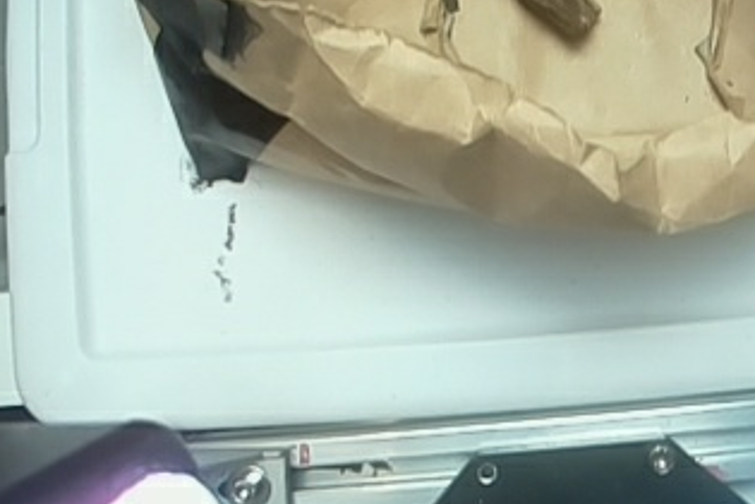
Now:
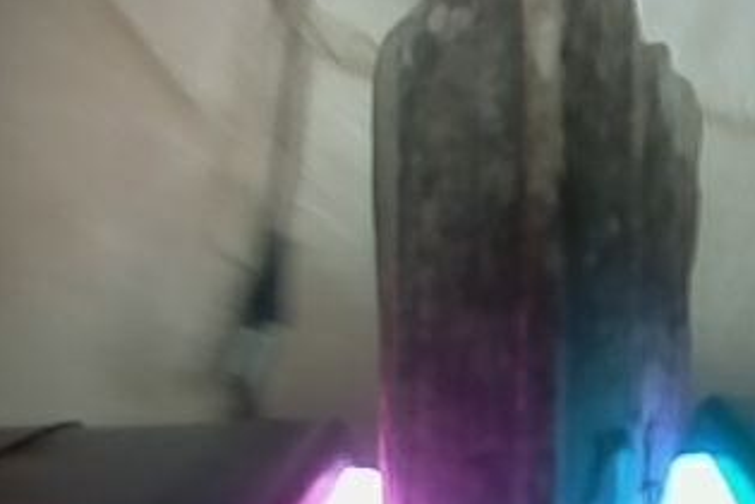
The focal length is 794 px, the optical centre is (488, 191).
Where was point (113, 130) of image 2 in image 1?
out of view
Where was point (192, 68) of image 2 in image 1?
out of view
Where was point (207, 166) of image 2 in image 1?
out of view
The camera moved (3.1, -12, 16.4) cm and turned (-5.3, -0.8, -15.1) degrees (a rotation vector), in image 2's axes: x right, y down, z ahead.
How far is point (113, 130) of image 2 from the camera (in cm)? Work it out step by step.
In image 1: out of view, so can't triangulate
Depth by eye ≈ 13.6 cm
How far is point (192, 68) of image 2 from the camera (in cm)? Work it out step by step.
In image 1: out of view, so can't triangulate
Depth by eye ≈ 13.5 cm
